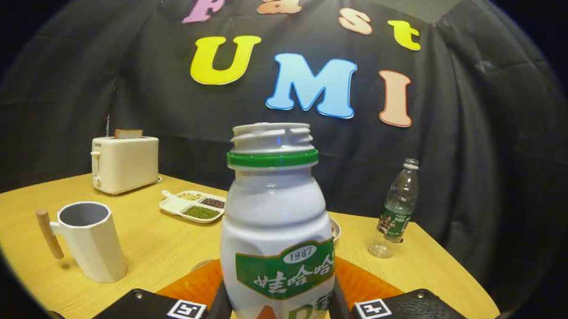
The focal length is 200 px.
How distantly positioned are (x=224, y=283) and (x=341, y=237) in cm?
40.6

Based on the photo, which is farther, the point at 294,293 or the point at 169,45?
the point at 169,45

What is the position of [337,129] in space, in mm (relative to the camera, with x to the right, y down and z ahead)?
(207, -137, 776)

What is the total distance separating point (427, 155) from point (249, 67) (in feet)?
2.87

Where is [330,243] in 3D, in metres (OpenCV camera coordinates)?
(0.022, 0.044, 0.086)

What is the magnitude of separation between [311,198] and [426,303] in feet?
0.27

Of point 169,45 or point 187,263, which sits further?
point 169,45

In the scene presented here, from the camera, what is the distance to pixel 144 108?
33.70 inches

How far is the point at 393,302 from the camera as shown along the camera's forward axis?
5.9 centimetres

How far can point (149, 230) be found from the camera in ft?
1.04

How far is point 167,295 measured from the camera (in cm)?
6.8

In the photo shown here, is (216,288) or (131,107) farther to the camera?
(131,107)

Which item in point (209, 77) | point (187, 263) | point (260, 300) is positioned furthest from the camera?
point (209, 77)

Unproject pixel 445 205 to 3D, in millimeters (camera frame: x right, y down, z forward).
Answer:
(696, 208, 655)

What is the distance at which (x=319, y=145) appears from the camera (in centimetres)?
78.7

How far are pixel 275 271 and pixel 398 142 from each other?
841 mm

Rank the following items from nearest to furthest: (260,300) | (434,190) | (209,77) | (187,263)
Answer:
(260,300) → (187,263) → (434,190) → (209,77)

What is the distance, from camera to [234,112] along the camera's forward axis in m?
0.81

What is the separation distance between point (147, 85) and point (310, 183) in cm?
116.0

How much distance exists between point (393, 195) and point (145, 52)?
1.40m

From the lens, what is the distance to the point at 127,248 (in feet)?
0.76

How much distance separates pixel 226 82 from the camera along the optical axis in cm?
81.2

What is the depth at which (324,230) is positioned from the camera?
0.08 meters
